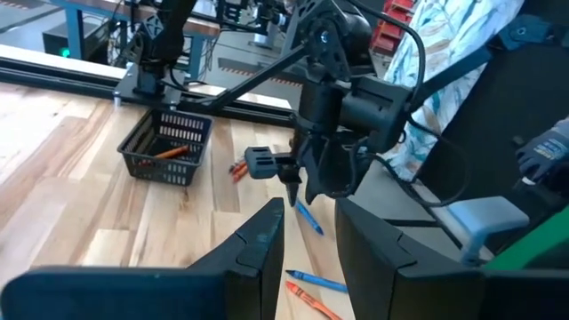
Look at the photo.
**Question:** Right or left — which way should the gripper go to back away from the orange crayon at pixel <313, 302>?
**Answer:** Left

**Question:** Gripper fingertips to the blue crayon at pixel <297, 275>, straight line: at most 5 inches?
**Answer:** No

**Question:** Would the fingertips undershoot the level of the orange crayon at pixel <313, 302> were the gripper moved 3 inches forward along its axis?
**Answer:** Yes

